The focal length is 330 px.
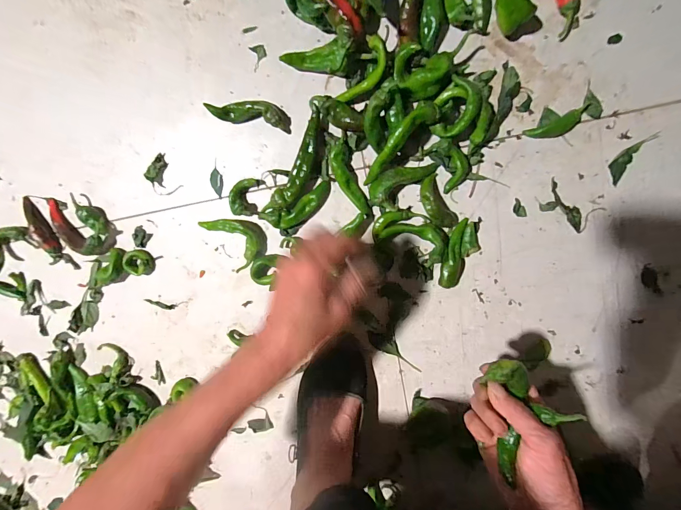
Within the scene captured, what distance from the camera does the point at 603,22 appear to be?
37.2 cm

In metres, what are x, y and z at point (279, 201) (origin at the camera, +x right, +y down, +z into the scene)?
(-0.075, -0.066, 0.402)

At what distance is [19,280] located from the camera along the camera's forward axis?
0.480 m

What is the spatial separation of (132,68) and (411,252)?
43.2 centimetres

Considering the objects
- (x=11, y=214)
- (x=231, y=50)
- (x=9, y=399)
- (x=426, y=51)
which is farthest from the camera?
(x=9, y=399)

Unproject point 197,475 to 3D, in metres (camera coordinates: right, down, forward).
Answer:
(-0.114, 0.176, 0.260)

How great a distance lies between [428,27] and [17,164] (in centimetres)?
57.4

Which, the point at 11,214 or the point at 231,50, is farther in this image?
the point at 11,214

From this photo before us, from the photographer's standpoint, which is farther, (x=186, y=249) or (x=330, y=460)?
(x=186, y=249)

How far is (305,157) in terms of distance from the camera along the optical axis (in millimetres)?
397

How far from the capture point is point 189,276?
45.5 cm

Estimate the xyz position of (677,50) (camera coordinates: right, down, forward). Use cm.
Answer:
(38.4, -23.4, 37.2)

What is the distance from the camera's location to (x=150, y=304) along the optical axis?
46.6 centimetres

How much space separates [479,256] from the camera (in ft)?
1.363

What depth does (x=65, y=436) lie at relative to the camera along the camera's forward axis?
0.501 metres

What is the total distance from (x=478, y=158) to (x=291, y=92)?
0.244 meters

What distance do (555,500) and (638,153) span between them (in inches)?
15.11

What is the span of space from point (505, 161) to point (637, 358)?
0.303 meters

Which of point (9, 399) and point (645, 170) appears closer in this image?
point (645, 170)

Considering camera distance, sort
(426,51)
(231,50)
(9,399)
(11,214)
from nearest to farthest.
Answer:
(426,51) → (231,50) → (11,214) → (9,399)

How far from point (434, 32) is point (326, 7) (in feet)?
0.410

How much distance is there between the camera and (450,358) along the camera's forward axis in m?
0.439

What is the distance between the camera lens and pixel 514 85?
14.99 inches
